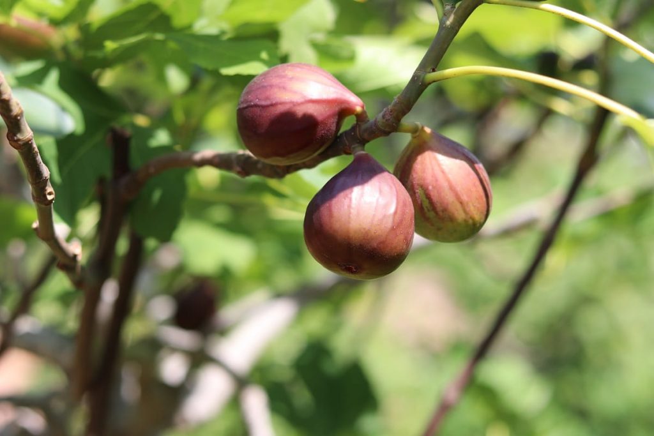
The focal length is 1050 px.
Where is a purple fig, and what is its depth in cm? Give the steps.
Pixel: (294, 113)
Endpoints: (239, 131), (351, 92)
Size in the image = √((351 − 239)² + (131 − 92)²) = 119 px
True size ≈ 4.6 cm
Distance = focal length × true size ÷ size in the image = 1050 × 4.6 ÷ 119 = 40.6 cm
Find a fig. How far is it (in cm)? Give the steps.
Pixel: (360, 221)
Endpoints: (350, 276), (372, 158)
Size in the image = √((372 − 350)² + (276 − 158)²) = 120 px
True size ≈ 4.6 cm
Distance = focal length × true size ÷ size in the image = 1050 × 4.6 ÷ 120 = 40.2 cm
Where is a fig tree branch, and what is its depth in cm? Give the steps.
Pixel: (100, 262)
Endpoints: (76, 397), (126, 132)
Size in the image = √((126 − 76)² + (397 − 132)²) = 270 px
True size ≈ 14.1 cm
Distance = focal length × true size ÷ size in the image = 1050 × 14.1 ÷ 270 = 54.8 cm
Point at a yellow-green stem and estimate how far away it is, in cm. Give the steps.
Pixel: (536, 80)
Endpoints: (428, 74), (644, 119)
Size in the image = √((644 − 428)² + (119 − 74)²) = 221 px
True size ≈ 8.3 cm
Distance = focal length × true size ÷ size in the image = 1050 × 8.3 ÷ 221 = 39.4 cm
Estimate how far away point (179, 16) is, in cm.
49.3
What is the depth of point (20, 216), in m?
0.618
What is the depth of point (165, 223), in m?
0.525
